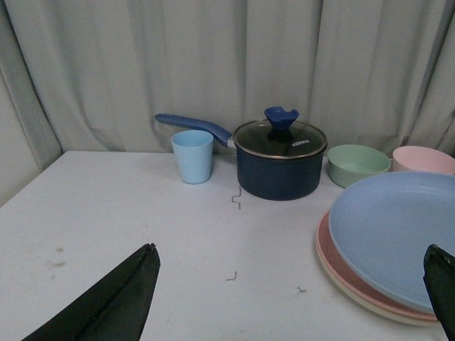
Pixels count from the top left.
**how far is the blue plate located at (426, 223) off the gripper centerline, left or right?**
0.244 m right, more or less.

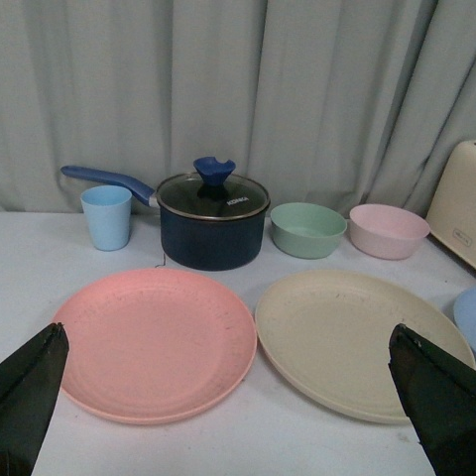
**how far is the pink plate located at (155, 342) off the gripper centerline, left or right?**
0.041 m left, more or less.

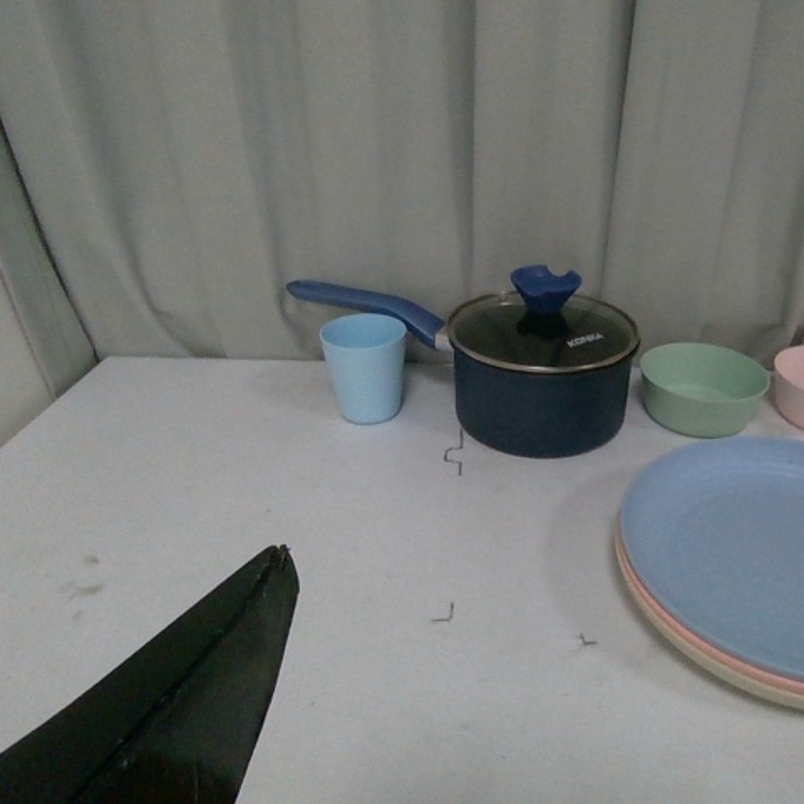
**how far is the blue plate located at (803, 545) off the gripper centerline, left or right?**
0.210 m right, more or less.

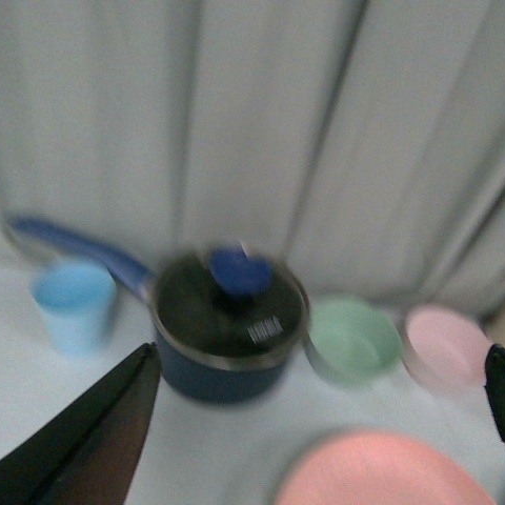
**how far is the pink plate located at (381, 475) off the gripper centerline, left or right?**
0.094 m right, more or less.

